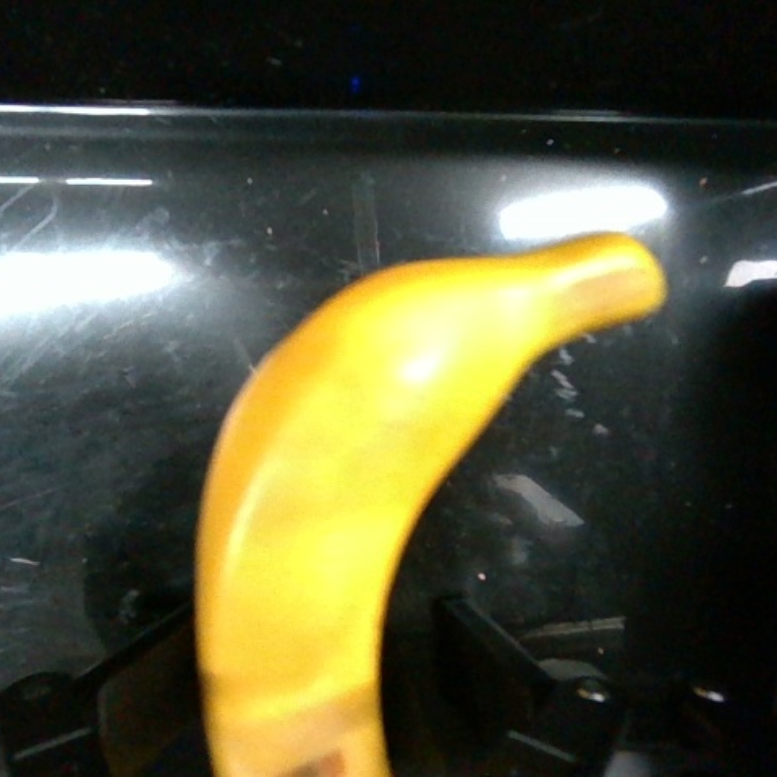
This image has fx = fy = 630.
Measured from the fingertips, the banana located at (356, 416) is 3.2 in away.
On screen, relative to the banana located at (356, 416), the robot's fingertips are lower.
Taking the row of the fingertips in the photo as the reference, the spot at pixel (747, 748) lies below it.
